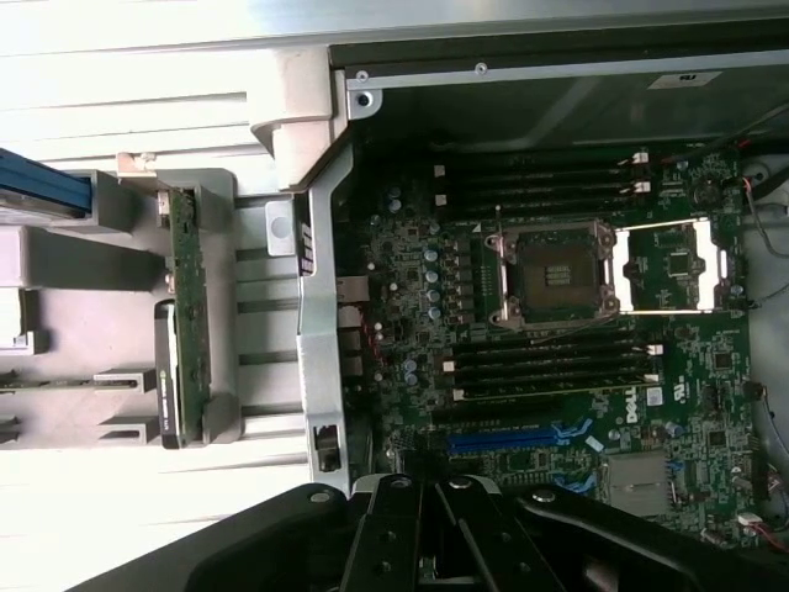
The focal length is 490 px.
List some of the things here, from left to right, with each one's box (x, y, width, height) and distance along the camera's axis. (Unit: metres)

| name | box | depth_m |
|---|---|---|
| blue computer component | [0, 149, 92, 66] | 0.270 |
| green computer motherboard | [334, 144, 430, 402] | 0.354 |
| blue computer component | [448, 419, 145, 35] | 0.355 |
| blue computer component | [554, 472, 43, 23] | 0.355 |

